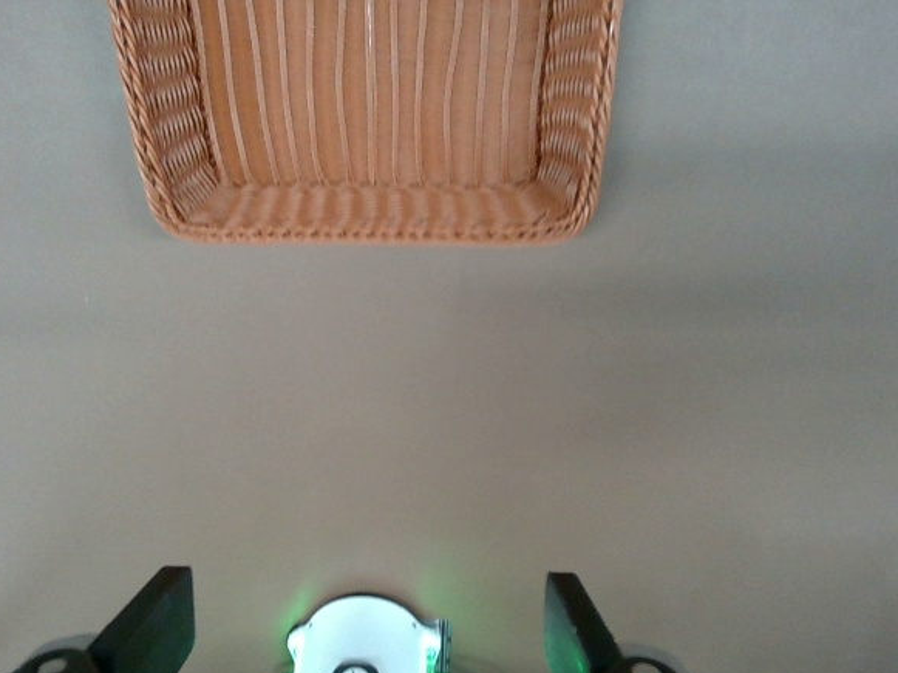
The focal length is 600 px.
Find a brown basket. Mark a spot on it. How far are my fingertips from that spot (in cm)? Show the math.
Where the fingertips would meet: pixel (370, 604), depth ≈ 16.4 cm
Brown basket: pixel (156, 163), depth ≈ 44.5 cm
Forward = object depth − fingertip depth = 44.5 − 16.4 = 28.1 cm
Right of the fingertips ≈ -17.7 cm
Down from the fingertips ≈ -22.3 cm
Straight-line distance = √(forward² + right² + down²) = √(28.1² + (-17.7)² + (-22.3)²) = 40.0 cm
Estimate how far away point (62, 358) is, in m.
0.580
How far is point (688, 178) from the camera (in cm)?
50.6
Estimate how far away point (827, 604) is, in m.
0.715
